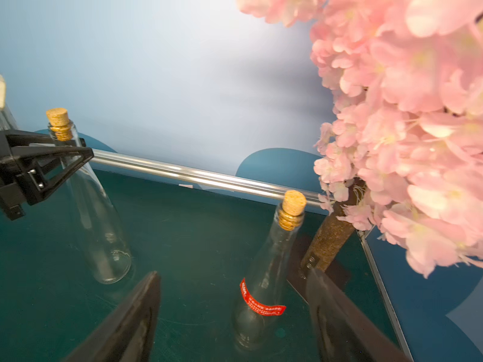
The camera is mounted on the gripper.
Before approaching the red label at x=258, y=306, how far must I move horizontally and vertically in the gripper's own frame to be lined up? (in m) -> The gripper should go 0.039 m to the right and 0.198 m down.
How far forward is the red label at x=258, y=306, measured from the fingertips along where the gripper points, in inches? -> 4.4 in more.
